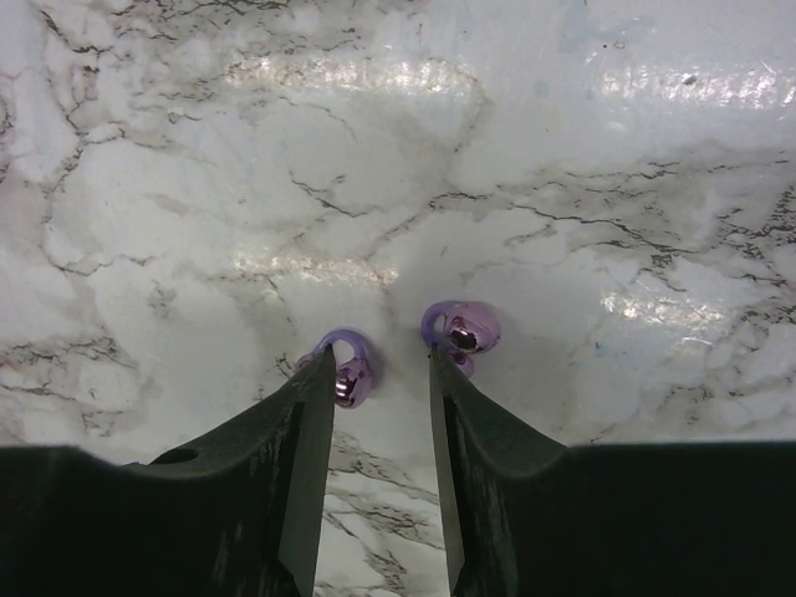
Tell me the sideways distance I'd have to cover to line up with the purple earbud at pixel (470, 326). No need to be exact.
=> About 0.03 m right.
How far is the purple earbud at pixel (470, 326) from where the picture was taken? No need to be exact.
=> About 0.15 m.
